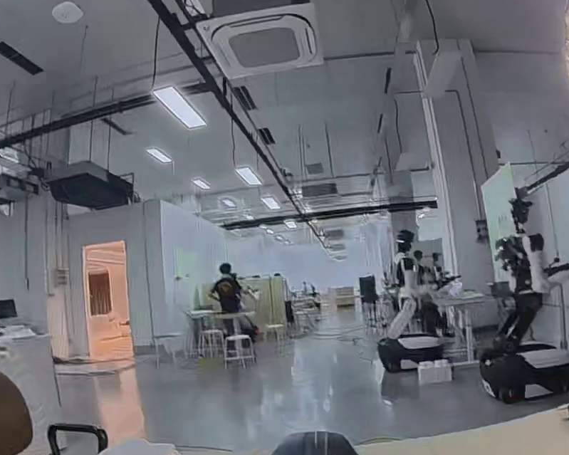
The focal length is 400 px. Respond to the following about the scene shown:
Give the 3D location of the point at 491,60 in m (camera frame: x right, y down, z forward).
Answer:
(3.821, -3.259, 6.603)

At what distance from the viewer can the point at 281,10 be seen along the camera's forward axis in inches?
122.72

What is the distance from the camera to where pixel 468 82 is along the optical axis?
626.0 cm

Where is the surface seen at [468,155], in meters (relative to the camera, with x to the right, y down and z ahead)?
(2.988, -1.233, 6.113)

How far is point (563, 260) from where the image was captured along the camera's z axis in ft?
10.150

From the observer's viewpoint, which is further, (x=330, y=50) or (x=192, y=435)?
(x=330, y=50)

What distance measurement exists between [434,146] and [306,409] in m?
4.904

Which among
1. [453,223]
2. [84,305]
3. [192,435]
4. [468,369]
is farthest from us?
[84,305]

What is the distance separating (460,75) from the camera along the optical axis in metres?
6.326

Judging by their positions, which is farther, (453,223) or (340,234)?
(340,234)

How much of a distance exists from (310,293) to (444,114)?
3.994 meters

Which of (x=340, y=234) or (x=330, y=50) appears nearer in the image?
(x=330, y=50)

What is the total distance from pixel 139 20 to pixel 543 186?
18.729 ft

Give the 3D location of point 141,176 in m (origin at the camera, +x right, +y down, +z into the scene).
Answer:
(-2.906, -1.071, 7.900)

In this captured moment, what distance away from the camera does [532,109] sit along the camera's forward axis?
6.597 metres

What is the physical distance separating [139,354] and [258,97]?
18.108 ft

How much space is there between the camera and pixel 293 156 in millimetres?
8601

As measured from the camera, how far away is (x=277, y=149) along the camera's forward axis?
8.679m

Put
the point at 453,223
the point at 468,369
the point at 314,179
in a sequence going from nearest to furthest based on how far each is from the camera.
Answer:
the point at 468,369 < the point at 453,223 < the point at 314,179

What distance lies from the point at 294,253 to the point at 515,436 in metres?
6.849

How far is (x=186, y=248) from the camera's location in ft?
25.528

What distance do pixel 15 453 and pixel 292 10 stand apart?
3.488 metres

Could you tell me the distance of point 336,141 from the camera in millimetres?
8418
